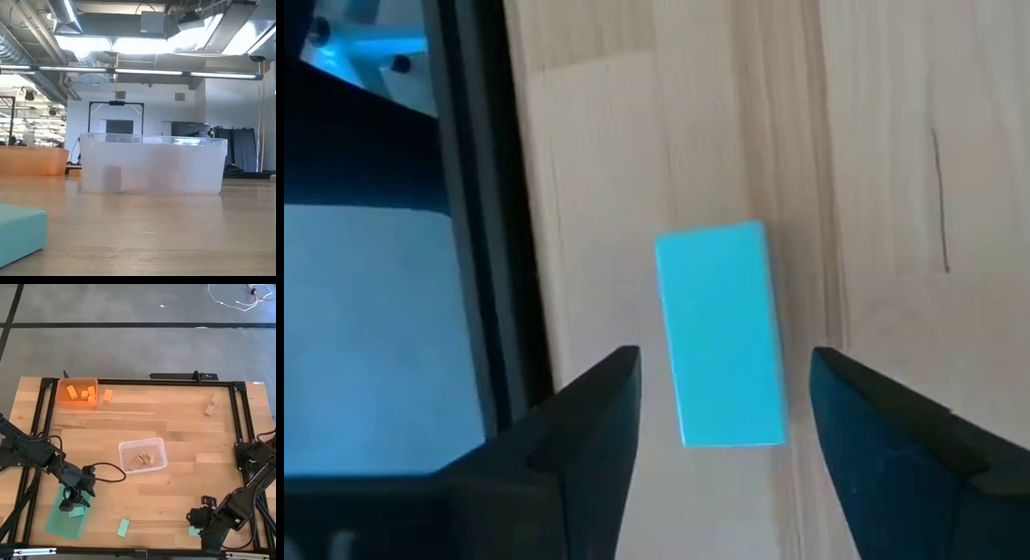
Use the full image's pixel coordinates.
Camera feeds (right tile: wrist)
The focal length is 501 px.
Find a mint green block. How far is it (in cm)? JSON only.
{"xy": [720, 357], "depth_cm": 12.4}
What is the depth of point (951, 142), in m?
0.127
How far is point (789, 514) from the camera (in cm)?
15.0
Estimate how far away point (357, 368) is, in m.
0.900
